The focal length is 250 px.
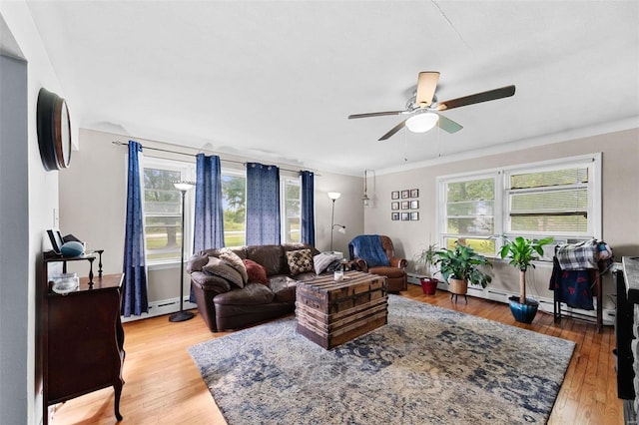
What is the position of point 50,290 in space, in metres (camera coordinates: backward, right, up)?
(-1.54, -1.66, -0.48)

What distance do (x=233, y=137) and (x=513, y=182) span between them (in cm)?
435

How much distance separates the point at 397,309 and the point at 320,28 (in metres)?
3.43

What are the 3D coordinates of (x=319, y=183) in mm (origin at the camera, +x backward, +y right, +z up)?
(-5324, -11, 625)

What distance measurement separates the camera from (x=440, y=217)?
15.6 ft

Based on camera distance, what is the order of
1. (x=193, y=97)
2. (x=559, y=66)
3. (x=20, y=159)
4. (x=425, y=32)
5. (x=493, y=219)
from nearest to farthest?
(x=20, y=159) → (x=425, y=32) → (x=559, y=66) → (x=193, y=97) → (x=493, y=219)

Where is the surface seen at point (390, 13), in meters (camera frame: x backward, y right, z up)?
(-1.43, 0.41, 1.14)

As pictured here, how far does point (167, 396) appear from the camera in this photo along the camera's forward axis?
1.88 metres

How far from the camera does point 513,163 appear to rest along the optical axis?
3893mm

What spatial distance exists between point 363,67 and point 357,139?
175 centimetres

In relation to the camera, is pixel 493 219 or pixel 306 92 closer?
pixel 306 92

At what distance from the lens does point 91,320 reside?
1.63 meters

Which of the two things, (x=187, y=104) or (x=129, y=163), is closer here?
(x=187, y=104)

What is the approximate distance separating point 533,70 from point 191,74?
2735 mm

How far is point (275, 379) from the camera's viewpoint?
204 cm

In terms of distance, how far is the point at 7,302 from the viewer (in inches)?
46.9

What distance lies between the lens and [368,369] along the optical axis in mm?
2162

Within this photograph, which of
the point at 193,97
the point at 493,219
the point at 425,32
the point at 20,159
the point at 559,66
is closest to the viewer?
the point at 20,159

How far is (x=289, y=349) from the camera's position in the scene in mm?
2498

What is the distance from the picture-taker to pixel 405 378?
205 centimetres

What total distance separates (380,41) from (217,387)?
279cm

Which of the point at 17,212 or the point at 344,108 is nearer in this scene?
the point at 17,212

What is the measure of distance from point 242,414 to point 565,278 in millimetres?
3923
